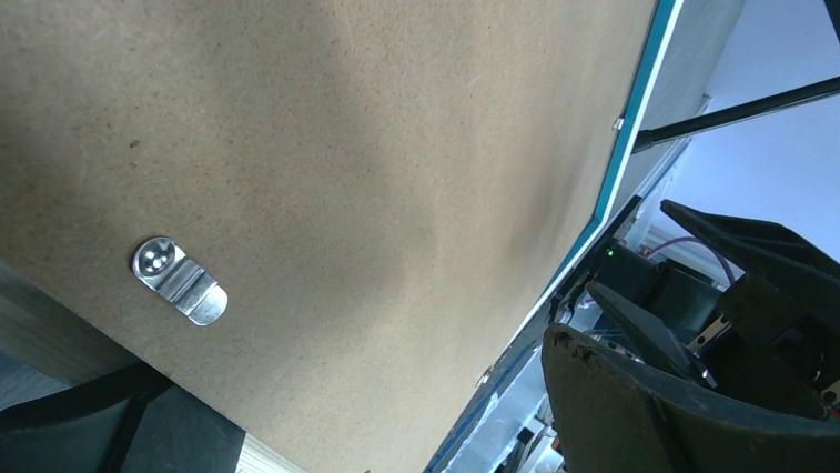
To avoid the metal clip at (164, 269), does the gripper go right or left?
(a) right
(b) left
(a)

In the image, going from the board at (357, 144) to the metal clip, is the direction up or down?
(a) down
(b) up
(a)

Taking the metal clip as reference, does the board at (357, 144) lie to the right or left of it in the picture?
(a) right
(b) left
(a)

